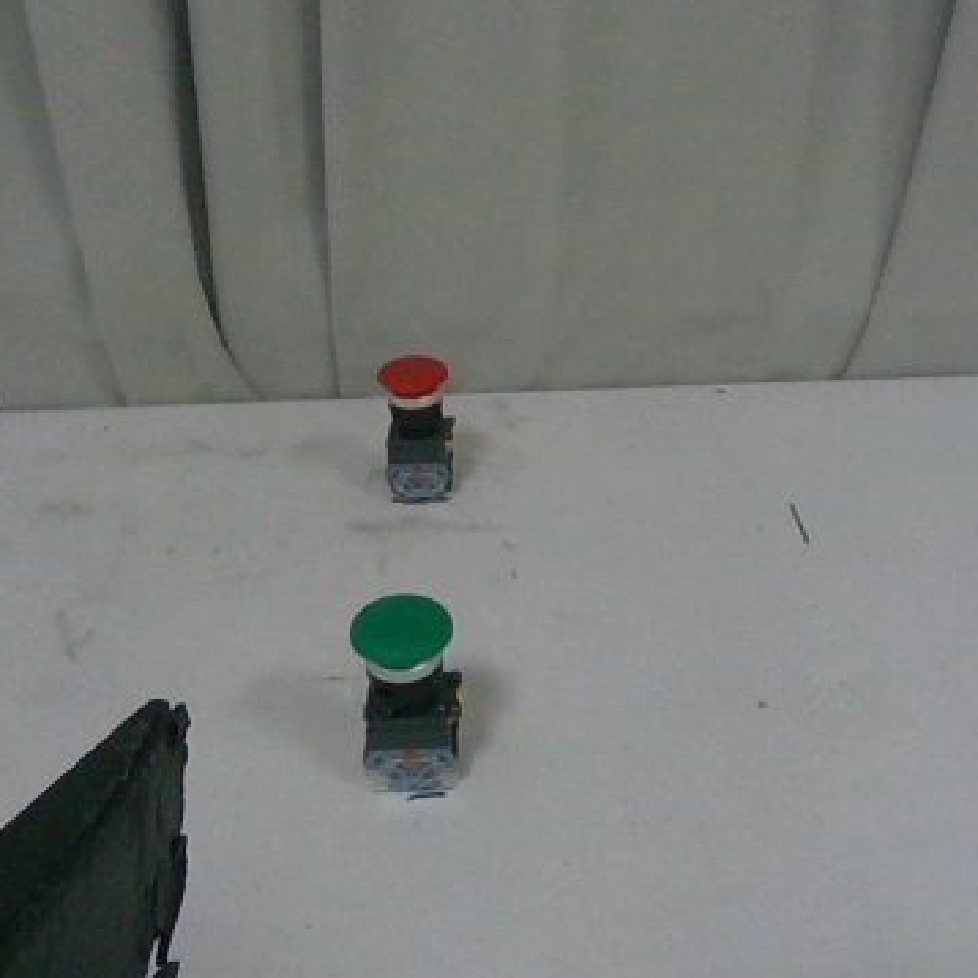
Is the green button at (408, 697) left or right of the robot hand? left
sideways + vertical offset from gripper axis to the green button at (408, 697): 4.2 cm to the left and 20.6 cm down
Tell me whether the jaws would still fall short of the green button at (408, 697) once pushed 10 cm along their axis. yes
